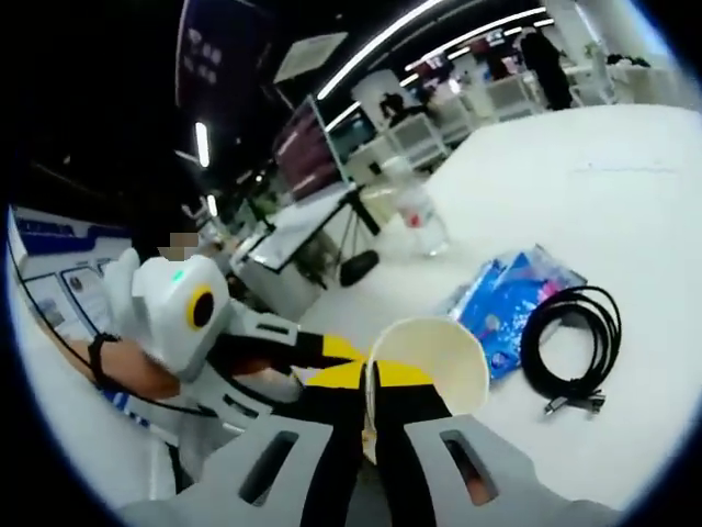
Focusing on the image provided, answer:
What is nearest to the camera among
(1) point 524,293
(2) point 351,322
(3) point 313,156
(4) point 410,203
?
(1) point 524,293

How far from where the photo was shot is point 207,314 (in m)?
0.115

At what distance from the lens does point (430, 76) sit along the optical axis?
8.662 ft

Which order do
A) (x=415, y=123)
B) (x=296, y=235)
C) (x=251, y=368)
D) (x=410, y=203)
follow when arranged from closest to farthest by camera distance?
1. (x=251, y=368)
2. (x=410, y=203)
3. (x=296, y=235)
4. (x=415, y=123)

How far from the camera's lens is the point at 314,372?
0.331m

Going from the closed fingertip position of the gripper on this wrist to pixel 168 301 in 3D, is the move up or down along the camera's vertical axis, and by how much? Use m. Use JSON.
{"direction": "up", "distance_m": 0.032}

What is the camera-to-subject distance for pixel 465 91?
2.503 metres

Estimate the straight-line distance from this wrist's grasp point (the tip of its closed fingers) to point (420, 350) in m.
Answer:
0.023

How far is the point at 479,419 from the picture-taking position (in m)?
0.152

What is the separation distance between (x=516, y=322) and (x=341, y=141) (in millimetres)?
4838

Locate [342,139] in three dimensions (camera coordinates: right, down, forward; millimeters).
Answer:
(-385, -2378, 4316)

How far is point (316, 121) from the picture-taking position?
0.451 m

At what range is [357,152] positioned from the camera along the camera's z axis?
14.158 ft

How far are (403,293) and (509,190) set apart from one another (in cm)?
30.8

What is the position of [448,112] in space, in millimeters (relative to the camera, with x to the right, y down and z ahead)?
(1085, -1815, 2380)

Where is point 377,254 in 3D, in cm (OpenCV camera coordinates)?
(3.4, -0.6, 48.4)

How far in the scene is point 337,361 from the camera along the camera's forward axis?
0.168 metres

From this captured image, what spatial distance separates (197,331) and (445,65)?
3.960 meters

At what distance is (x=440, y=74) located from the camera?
2557 millimetres

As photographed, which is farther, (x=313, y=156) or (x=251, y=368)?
(x=313, y=156)

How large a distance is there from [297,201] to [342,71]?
4.007 m

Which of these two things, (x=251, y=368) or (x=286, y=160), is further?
(x=286, y=160)

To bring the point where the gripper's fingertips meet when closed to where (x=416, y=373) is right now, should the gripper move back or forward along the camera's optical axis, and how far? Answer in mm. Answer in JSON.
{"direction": "back", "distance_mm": 41}

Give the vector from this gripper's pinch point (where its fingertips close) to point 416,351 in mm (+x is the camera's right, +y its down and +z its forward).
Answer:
(19, -2, -7)

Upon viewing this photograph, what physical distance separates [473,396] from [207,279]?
16.1 cm

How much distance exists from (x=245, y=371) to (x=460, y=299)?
24.6cm

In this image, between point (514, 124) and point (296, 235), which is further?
point (514, 124)
